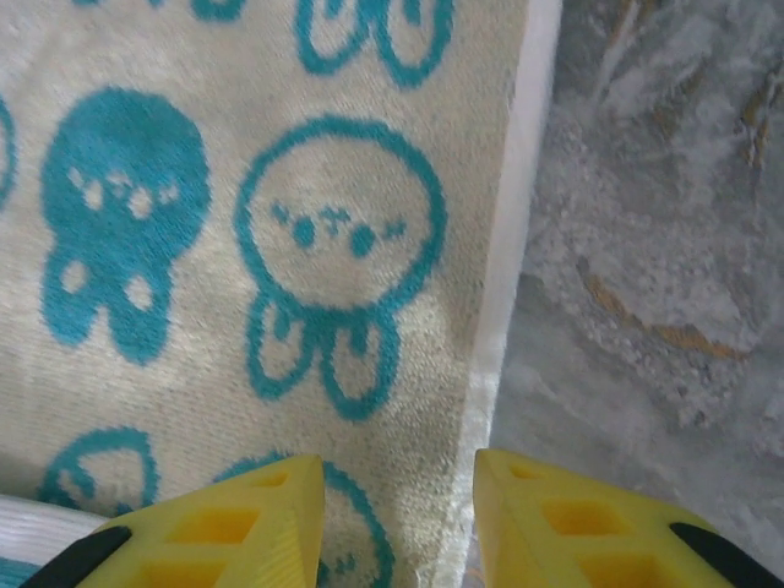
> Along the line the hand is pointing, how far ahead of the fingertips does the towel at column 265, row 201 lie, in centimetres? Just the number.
4.6
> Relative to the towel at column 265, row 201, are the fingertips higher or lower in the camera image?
lower
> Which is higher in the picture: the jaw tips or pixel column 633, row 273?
pixel column 633, row 273
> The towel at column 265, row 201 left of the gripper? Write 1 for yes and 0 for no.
1
